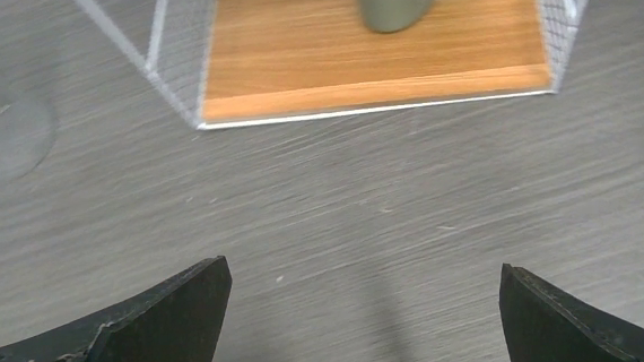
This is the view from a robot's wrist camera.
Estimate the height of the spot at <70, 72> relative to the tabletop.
approx. 0.0 centimeters
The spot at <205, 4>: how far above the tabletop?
approx. 2.0 centimeters
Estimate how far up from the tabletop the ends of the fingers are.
approx. 20.7 centimeters
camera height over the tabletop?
approx. 35.1 centimeters
